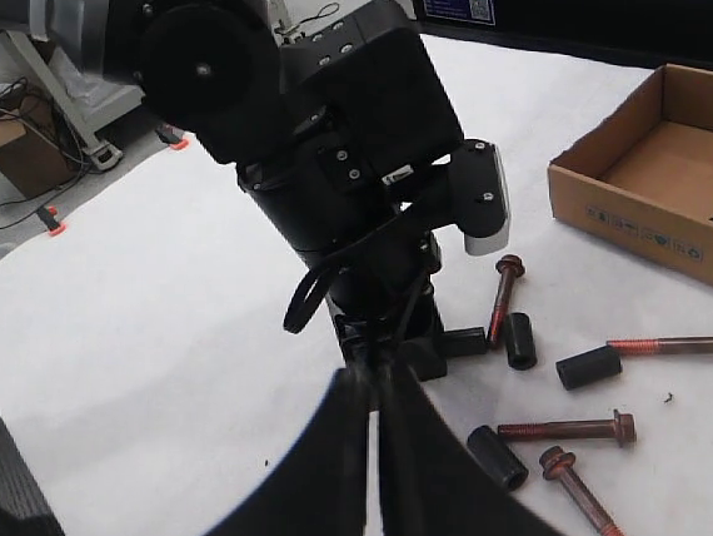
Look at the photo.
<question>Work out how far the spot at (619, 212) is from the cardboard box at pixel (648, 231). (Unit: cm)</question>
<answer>2.2</answer>
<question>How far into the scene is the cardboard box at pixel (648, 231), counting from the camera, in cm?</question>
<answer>39.5</answer>
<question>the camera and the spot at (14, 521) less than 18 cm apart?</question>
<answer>nope</answer>
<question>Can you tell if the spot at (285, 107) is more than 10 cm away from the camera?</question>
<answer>yep</answer>
